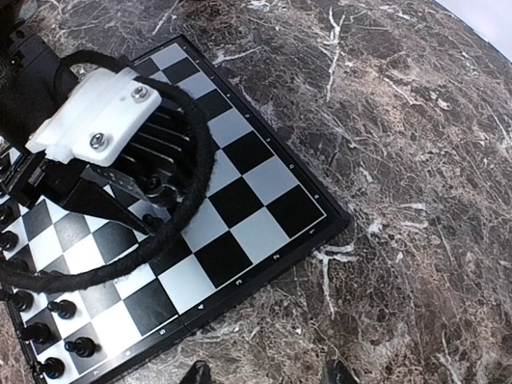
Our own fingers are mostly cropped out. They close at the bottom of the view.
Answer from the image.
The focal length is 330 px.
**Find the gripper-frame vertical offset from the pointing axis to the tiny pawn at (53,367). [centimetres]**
In the tool frame, the vertical correction needed to align with the tiny pawn at (53,367) is 10.4 centimetres down.

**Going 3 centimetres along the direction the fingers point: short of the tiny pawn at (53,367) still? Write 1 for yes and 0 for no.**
1

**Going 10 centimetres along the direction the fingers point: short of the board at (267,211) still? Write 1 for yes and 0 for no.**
1

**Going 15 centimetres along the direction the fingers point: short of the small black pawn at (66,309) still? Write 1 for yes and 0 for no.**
0

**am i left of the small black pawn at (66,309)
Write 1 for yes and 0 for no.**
0

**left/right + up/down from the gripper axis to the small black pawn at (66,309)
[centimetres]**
It's 15.3 centimetres to the left and 7.3 centimetres down in the gripper's frame.

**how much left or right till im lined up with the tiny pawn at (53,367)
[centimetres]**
16.0 centimetres to the left or so.

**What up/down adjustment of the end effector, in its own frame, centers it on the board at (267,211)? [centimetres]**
The gripper's vertical error to the board at (267,211), expressed in its own frame, is 2.0 centimetres down.

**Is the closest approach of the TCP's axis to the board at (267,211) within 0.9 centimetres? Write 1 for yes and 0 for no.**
0

